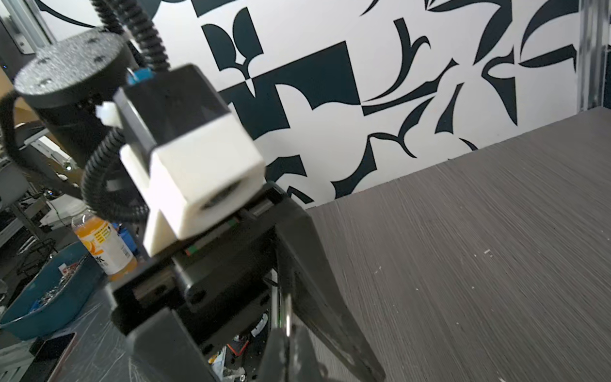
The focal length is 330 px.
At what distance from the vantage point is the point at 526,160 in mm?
644

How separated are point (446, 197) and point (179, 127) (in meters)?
0.618

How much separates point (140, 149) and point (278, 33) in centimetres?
59.6

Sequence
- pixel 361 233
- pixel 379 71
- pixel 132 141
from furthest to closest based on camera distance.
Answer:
1. pixel 379 71
2. pixel 361 233
3. pixel 132 141

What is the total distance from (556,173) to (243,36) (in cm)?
62.2

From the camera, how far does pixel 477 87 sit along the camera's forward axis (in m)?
0.720

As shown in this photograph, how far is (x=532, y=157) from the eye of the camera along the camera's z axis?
645 mm

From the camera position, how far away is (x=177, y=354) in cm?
14.0

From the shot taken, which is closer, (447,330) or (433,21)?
(447,330)

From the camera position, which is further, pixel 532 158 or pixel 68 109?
pixel 532 158

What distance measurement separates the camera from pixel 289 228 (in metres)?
0.176

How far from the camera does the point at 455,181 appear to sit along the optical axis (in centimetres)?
66.4

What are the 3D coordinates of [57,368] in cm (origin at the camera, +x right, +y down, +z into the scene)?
(-45.1, 29.8, 60.1)

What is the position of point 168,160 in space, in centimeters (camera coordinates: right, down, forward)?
(-4.1, -0.9, 9.4)

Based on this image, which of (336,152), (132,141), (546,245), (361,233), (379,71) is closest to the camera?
(132,141)

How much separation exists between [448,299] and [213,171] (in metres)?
0.465

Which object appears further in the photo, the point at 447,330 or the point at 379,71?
the point at 379,71

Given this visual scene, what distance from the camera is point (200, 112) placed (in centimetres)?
10.2

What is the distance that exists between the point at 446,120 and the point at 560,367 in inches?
19.57

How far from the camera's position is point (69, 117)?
16.3 cm

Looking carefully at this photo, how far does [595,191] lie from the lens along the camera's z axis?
1.771 feet

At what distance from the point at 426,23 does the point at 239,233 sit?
25.32 inches

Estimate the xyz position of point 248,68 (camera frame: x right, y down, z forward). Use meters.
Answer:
(-0.122, -0.242, 0.653)
